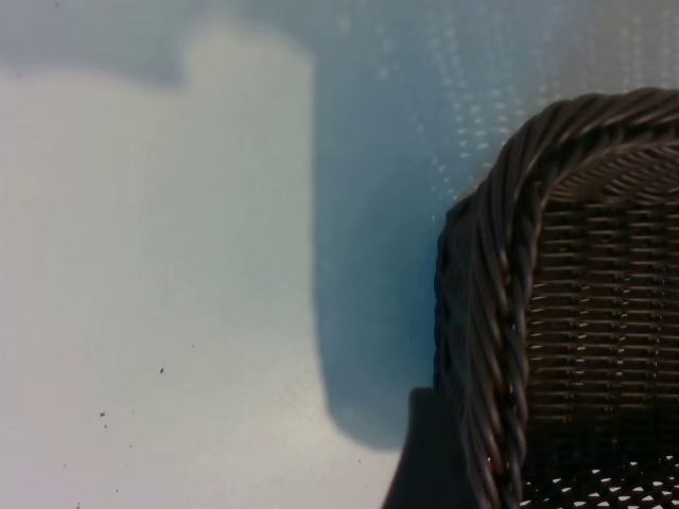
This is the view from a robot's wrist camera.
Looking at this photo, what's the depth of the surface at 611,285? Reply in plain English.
From the look of it, the surface at 611,285 is 24.0cm from the camera.
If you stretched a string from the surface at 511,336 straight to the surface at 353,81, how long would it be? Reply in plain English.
The straight-line distance between the surface at 511,336 and the surface at 353,81 is 11.1cm.
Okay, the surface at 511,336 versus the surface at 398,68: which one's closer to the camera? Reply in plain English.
For the surface at 511,336 versus the surface at 398,68, closer to the camera is the surface at 511,336.
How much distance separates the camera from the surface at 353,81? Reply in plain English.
In camera coordinates, the surface at 353,81 has a depth of 20.5cm.
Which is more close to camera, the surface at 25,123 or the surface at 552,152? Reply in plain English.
Of the surface at 25,123 and the surface at 552,152, the lower depth value goes to the surface at 552,152.
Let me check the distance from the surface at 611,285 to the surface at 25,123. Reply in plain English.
The straight-line distance between the surface at 611,285 and the surface at 25,123 is 23.4cm.
